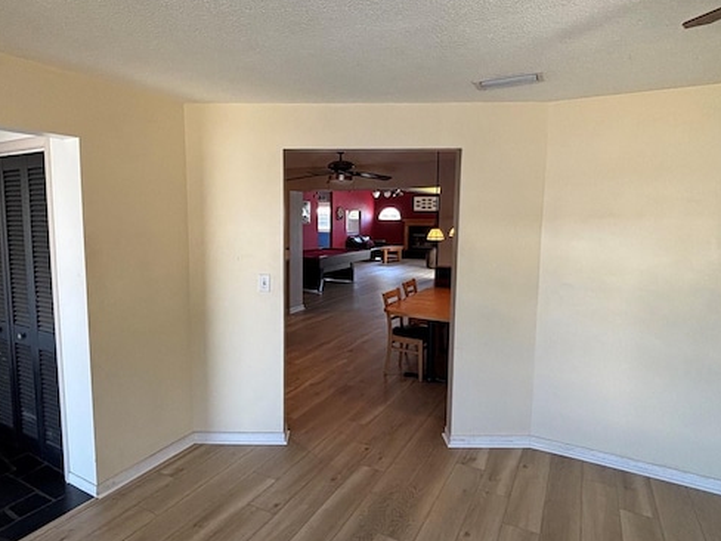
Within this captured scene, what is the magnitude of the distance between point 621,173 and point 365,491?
2470mm

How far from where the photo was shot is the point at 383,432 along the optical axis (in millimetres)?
3403

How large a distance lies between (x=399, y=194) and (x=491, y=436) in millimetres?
14626

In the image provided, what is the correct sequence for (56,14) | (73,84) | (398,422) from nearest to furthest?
(56,14), (73,84), (398,422)

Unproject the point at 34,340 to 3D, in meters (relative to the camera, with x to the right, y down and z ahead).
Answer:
(-2.07, 0.45, 2.64)

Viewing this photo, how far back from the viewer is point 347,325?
6.65 m

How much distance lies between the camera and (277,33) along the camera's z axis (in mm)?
1709

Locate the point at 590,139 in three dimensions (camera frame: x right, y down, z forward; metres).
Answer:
(1.42, -0.82, 2.87)

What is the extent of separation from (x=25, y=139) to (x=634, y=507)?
404 centimetres

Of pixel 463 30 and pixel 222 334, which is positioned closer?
pixel 463 30

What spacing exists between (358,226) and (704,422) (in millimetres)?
14817

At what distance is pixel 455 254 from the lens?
313 cm

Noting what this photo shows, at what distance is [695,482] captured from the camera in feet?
9.37

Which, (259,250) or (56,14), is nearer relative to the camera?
(56,14)

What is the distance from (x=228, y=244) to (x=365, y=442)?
1.73 m

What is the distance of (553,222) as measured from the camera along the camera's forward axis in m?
3.00

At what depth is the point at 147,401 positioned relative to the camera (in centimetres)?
271

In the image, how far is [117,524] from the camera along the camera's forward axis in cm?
226

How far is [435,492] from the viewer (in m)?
2.69

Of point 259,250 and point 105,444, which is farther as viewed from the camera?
point 259,250

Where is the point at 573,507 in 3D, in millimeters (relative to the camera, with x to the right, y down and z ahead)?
(1186, 1329, 2617)

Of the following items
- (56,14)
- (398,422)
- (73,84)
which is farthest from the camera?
(398,422)

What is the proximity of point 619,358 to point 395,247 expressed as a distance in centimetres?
1354
